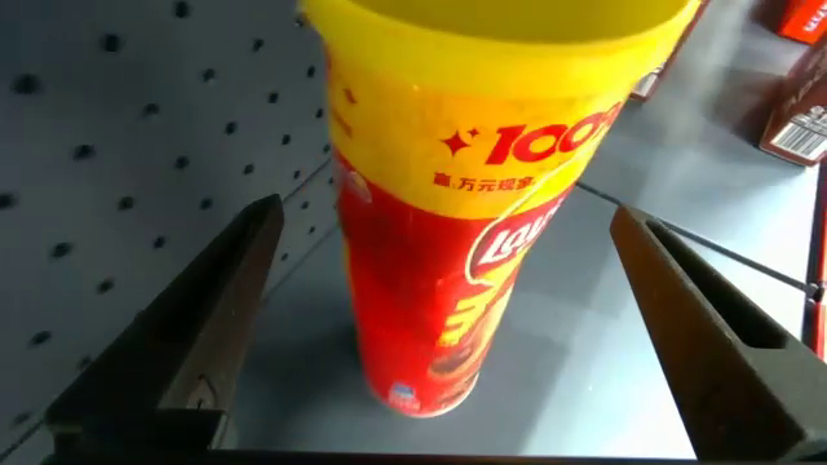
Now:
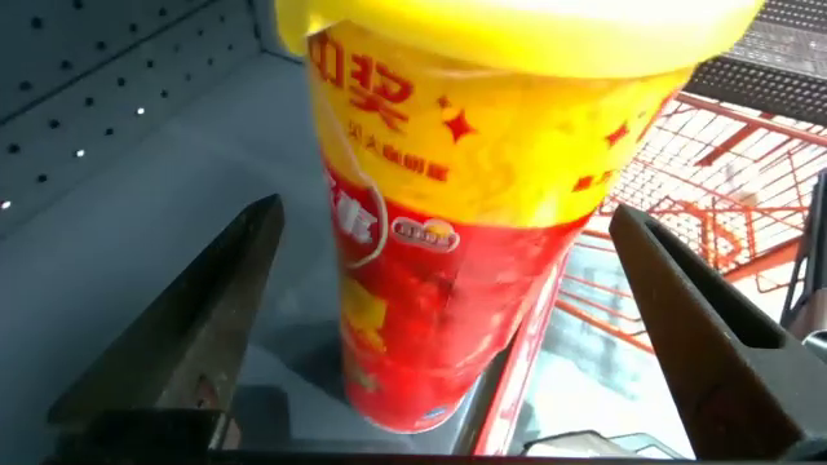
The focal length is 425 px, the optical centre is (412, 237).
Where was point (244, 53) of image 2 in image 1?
hidden
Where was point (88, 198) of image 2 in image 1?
[292, 307]
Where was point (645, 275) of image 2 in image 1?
on the gripper
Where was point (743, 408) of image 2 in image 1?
on the gripper
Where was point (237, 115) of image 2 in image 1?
hidden
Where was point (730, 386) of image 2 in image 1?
on the gripper
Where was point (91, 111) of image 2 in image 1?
[304, 215]
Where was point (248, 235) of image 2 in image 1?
on the gripper
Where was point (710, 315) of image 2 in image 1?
on the gripper
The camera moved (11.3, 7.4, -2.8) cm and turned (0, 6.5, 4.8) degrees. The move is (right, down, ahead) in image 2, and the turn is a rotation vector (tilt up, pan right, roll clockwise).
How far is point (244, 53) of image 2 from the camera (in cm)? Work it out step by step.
In image 1: hidden, so can't triangulate
Estimated depth ≈ 36.5 cm
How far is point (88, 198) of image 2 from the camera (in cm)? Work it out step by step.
In image 1: (292, 307)
Lens distortion: small
With the camera's turn undone = (292, 307) rotated by (0, -6.5, -4.8) degrees = (245, 322)
Disparity in x = 245 - 88 = 157 px
Pixels from centre = 245 - 412 = -167 px
Depth = (focal length · move right - pixels from centre · move ahead) / disparity = (425 · 11.3 - (-167) · (-2.8)) / 157 = (4802.5 - 467.6) / 157 = 4334.9 / 157 = 27.6 cm
